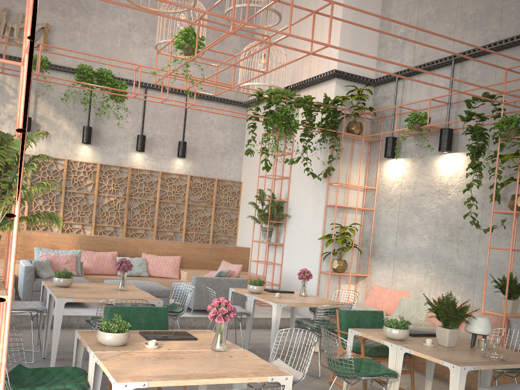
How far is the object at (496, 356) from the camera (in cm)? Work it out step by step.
Edges: (481, 354), (511, 351)
True size ≈ 27.0 cm
Apparent size = √((511 − 481)² + (354 − 351)²) = 30 px
Focal length ≈ 530 px
Distance from the camera = focal length × true size / apparent size = 530 × 27.0 / 30 = 477.0 cm
